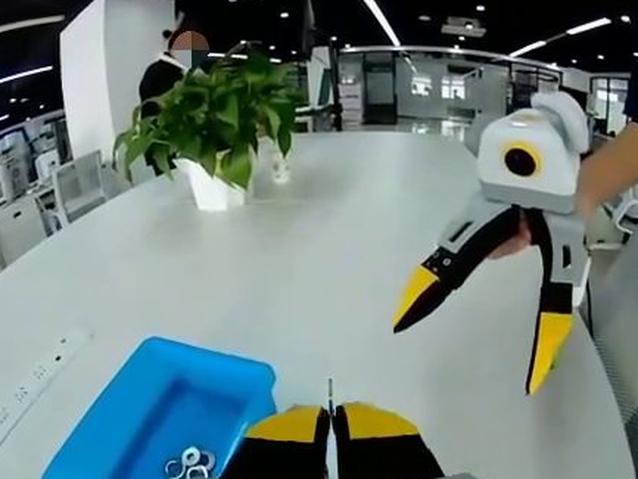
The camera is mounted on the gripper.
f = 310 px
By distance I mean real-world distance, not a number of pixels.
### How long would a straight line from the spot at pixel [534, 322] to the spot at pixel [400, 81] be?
6106 mm

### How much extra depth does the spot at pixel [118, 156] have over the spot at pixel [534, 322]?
232 mm

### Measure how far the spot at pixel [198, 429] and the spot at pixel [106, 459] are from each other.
84 mm

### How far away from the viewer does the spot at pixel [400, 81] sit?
5329 mm

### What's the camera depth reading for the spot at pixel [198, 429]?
196 mm

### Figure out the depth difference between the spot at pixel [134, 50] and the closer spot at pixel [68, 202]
536 mm

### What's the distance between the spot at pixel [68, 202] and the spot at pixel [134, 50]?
1714 mm

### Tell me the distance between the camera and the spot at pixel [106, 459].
148 mm

